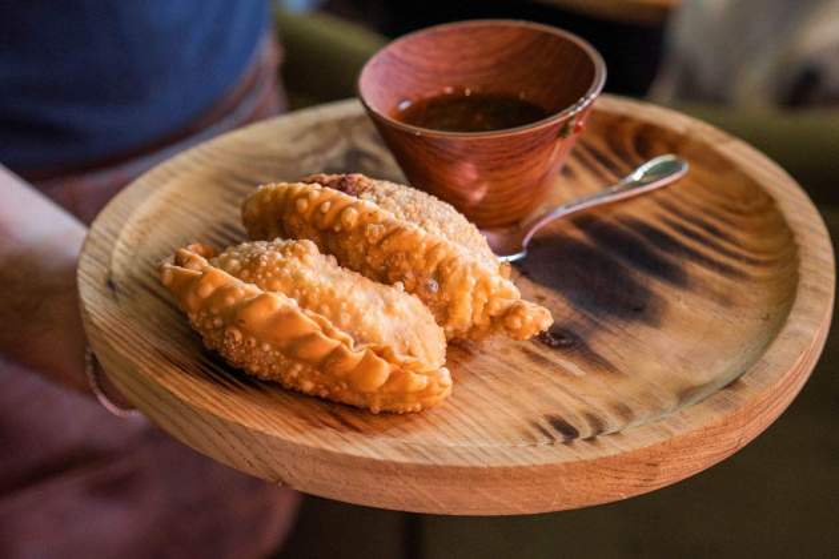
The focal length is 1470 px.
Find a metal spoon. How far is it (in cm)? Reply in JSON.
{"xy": [619, 189], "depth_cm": 59.0}
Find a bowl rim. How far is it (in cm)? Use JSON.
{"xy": [505, 131], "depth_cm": 52.6}
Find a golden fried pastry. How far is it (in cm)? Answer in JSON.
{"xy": [402, 250], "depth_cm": 49.6}
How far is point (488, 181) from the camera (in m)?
0.55
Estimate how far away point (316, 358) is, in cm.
46.8
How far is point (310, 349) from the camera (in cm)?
46.7
